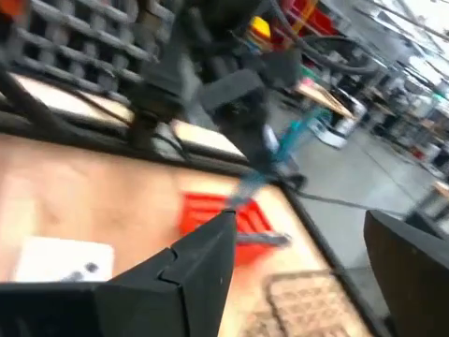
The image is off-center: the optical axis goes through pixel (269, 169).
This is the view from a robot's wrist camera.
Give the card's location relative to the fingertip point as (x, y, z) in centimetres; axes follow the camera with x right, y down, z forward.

(-23.6, 7.8, 21.8)

